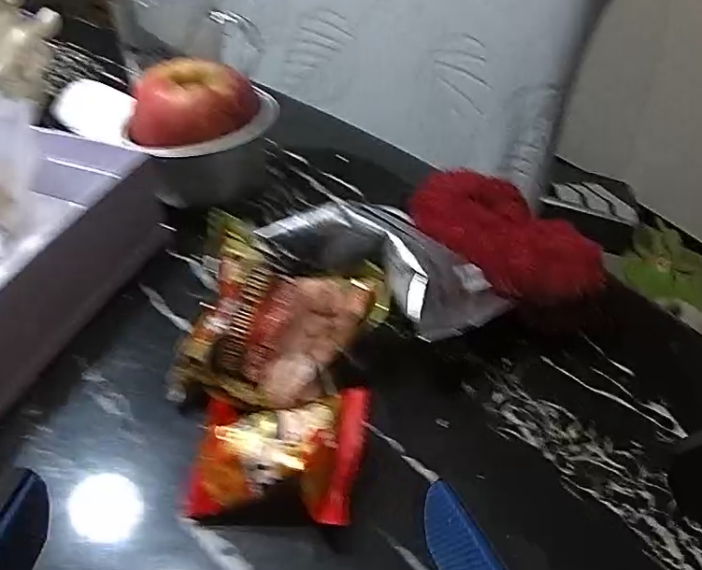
Seen from the camera, the open lilac box near (9, 362) lies at a depth of 23.5 cm.
Measured in 3D, the distance from the silver foil bag near (379, 250) to the spot at pixel (438, 175) is 7.4 cm.
The spot at pixel (634, 214) sits 140.3 cm from the camera.
The real-world distance between the spot at pixel (162, 19) and the open lilac box near (9, 362) is approximately 26.4 cm.
